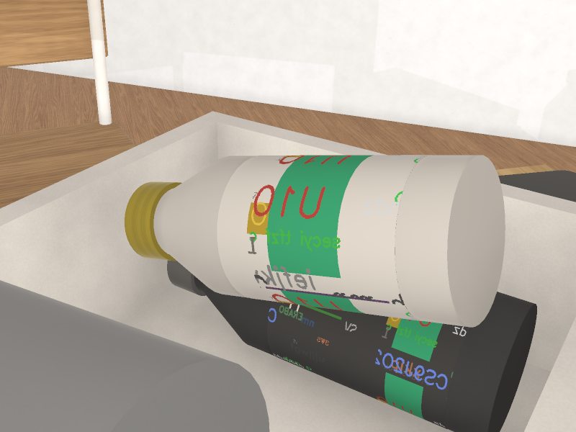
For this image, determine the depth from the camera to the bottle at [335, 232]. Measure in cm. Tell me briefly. Approximately 20.6 cm.
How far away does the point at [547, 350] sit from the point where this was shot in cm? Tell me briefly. Roughly 29.4 cm from the viewpoint.
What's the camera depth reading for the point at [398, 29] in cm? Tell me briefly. Somewhere near 285.7 cm.
